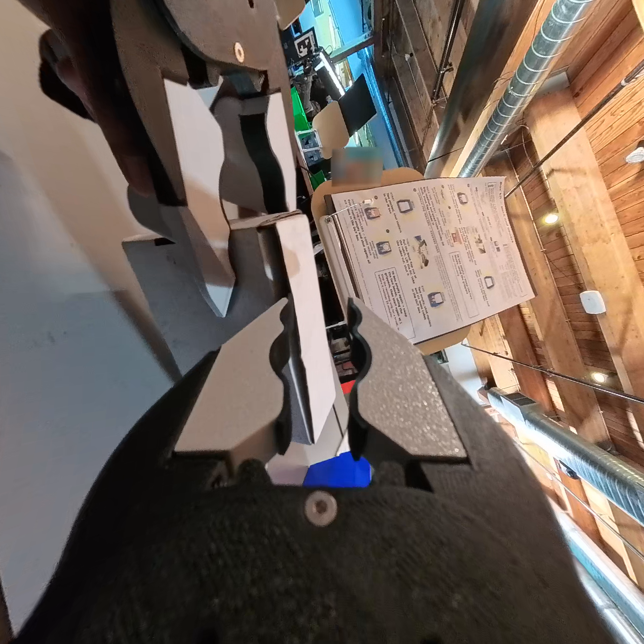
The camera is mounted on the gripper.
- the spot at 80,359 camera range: 15.7cm
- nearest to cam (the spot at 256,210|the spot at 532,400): the spot at 256,210
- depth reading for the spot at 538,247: 395.4cm
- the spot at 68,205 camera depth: 17.8cm
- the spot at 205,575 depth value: 4.2cm
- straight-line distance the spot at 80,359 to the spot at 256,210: 13.8cm
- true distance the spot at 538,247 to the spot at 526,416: 259.7cm
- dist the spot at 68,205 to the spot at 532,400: 577.1cm
